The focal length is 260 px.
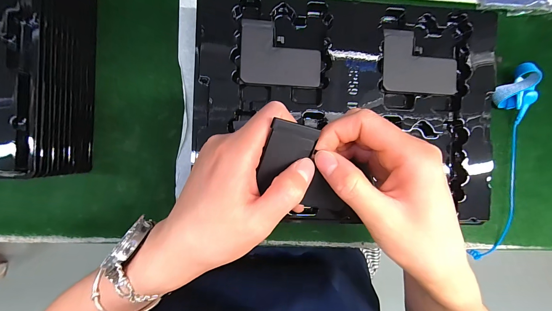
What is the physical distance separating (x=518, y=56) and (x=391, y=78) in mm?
193

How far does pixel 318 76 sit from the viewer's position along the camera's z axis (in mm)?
254

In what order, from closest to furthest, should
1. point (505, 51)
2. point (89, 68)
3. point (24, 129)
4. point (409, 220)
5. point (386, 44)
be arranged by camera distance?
point (409, 220), point (24, 129), point (386, 44), point (89, 68), point (505, 51)

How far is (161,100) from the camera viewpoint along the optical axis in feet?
0.981

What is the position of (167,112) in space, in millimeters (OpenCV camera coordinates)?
(-123, -49, 301)

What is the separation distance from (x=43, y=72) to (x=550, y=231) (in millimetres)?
580

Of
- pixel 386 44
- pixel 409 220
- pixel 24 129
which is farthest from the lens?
pixel 386 44

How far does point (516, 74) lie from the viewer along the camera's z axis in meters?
0.310

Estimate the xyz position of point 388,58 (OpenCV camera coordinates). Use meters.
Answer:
(0.110, -0.094, 0.257)

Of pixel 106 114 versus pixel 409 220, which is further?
pixel 106 114

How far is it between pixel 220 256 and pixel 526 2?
43.6 centimetres

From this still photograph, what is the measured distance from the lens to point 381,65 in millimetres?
256

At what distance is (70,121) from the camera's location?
0.262 meters

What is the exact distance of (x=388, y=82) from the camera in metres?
0.257

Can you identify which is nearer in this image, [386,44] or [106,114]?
[386,44]

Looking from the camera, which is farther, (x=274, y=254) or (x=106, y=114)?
(x=274, y=254)

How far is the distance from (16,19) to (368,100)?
30.3 centimetres

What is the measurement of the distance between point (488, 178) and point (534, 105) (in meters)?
0.142

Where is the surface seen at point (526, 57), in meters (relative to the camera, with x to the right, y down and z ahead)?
(0.297, -0.116, 0.313)

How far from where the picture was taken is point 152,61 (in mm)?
300

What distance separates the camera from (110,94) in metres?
0.295

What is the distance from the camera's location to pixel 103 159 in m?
0.300

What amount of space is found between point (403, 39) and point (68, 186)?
38.8 cm
